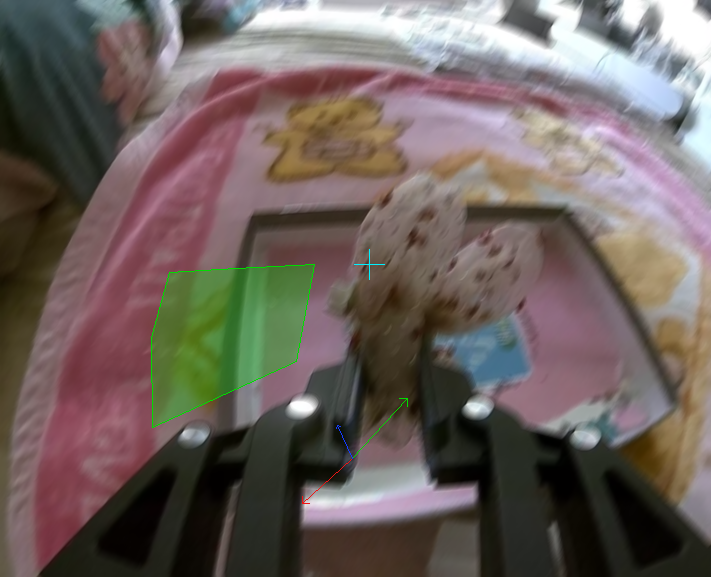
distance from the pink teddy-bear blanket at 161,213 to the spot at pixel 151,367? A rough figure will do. Approximately 17 centimeters.
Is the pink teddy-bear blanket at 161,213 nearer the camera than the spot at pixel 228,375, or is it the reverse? The spot at pixel 228,375.
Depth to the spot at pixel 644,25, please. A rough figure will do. Approximately 108 centimeters.
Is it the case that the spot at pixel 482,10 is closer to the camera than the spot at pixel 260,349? No.
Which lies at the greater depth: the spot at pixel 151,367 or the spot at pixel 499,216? The spot at pixel 499,216.
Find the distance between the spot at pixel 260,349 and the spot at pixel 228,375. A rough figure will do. Approximately 5 centimeters.
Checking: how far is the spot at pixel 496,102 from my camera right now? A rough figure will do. Approximately 53 centimeters.
